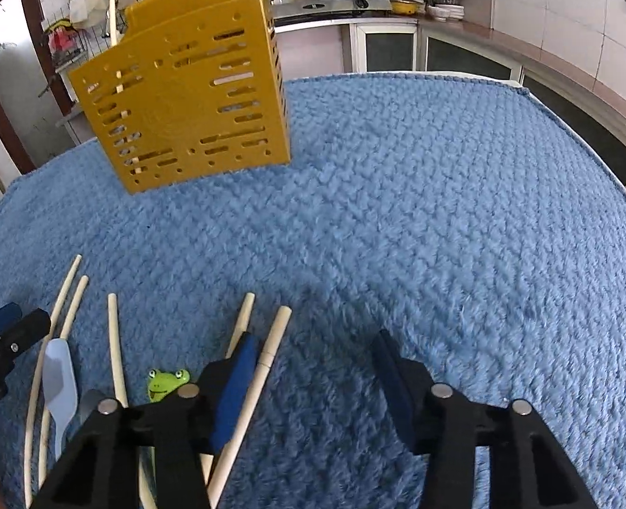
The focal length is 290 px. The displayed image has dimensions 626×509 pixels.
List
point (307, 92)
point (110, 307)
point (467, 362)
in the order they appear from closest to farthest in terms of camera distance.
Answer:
point (467, 362) < point (110, 307) < point (307, 92)

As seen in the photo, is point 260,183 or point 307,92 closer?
point 260,183

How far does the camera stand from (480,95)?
0.956 ft

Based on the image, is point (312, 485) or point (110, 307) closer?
point (312, 485)

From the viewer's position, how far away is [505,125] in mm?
241

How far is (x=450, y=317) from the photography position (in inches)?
4.99

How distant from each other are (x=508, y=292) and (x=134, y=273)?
229mm

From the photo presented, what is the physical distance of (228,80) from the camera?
15.7 cm

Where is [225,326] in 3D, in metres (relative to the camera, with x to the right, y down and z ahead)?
(-0.044, 0.036, 0.136)

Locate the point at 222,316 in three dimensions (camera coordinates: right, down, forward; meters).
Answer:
(-0.047, 0.032, 0.140)

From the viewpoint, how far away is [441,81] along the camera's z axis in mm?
316

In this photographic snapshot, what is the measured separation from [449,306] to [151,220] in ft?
0.681

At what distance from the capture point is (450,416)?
0.208ft

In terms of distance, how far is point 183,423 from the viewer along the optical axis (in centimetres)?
6.2

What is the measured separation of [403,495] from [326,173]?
19.8cm

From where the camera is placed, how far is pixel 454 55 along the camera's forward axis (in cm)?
81.0

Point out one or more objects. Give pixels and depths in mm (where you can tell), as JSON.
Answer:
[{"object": "green frog-headed utensil", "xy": [167, 382], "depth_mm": 108}, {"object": "yellow slotted utensil holder", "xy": [188, 101], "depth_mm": 164}, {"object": "thicker chopstick", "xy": [266, 365], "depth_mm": 120}, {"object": "pale blue spoon", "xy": [60, 379]}]

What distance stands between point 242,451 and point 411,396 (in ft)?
0.251
